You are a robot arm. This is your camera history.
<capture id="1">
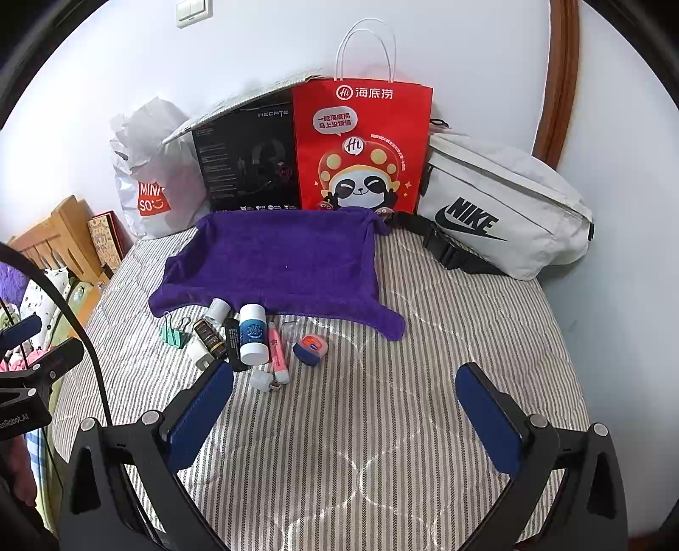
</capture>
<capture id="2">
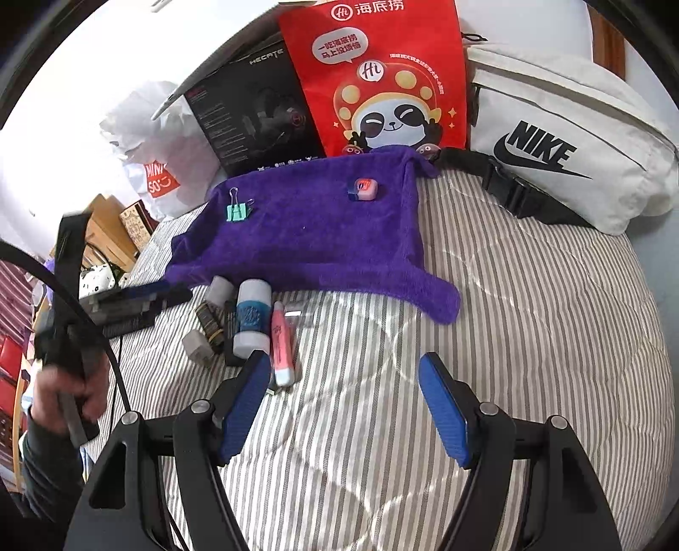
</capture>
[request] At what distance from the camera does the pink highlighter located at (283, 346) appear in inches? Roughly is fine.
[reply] ~9 inches
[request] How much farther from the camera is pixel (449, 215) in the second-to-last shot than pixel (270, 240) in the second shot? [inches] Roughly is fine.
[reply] 4 inches
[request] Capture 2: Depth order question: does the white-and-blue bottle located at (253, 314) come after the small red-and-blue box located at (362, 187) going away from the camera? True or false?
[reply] false
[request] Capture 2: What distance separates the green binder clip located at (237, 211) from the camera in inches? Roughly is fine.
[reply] ~15 inches
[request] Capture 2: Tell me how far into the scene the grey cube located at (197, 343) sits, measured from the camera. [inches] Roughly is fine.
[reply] ~10 inches
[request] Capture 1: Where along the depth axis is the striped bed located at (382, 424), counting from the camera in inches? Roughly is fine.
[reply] ~10 inches
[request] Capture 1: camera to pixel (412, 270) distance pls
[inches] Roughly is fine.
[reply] ~17 inches
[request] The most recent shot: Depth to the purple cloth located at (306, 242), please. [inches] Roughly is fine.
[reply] ~12 inches
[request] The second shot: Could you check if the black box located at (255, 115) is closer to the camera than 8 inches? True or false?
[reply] false
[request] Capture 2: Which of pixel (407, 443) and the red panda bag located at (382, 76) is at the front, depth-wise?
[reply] pixel (407, 443)
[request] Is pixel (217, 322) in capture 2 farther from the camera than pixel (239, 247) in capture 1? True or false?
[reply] false
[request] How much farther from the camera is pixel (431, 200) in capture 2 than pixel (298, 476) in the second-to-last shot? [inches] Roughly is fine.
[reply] 4 inches
